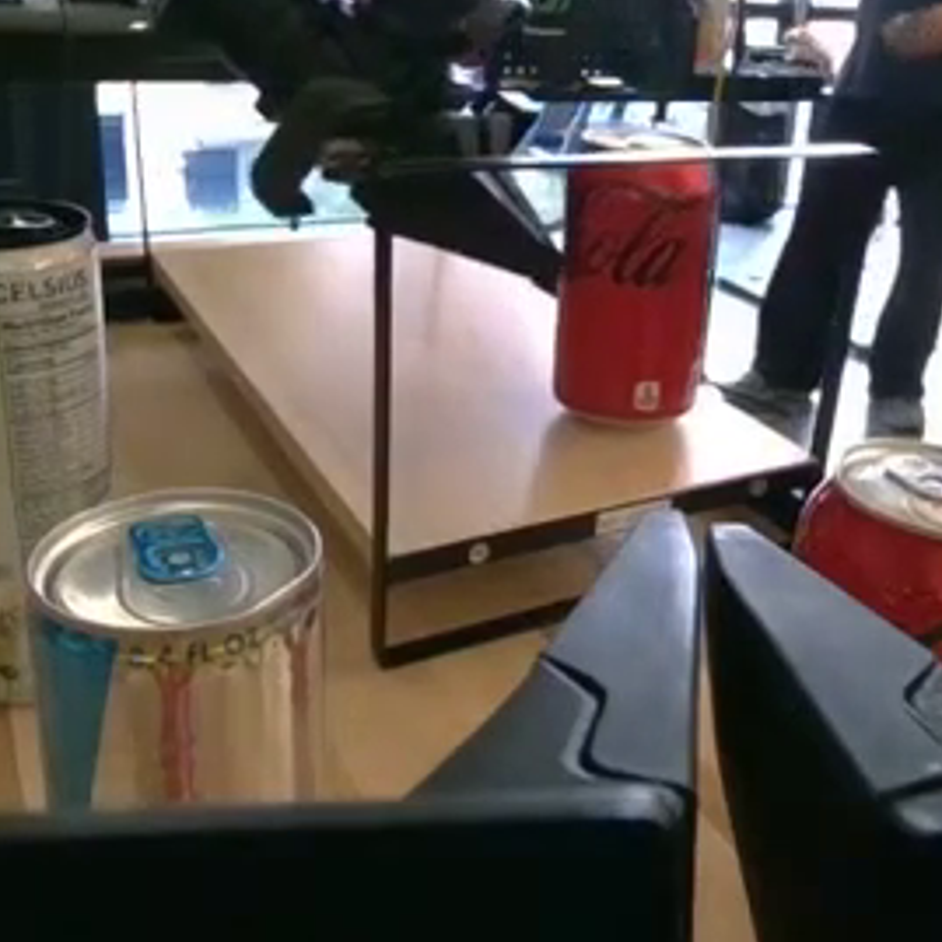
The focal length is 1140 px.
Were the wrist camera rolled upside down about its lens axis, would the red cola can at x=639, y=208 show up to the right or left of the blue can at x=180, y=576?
left
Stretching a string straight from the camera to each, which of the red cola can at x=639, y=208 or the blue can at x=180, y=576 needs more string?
the red cola can
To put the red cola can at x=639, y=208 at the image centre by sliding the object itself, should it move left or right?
left
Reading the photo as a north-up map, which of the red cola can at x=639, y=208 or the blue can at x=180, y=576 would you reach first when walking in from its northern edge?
the red cola can
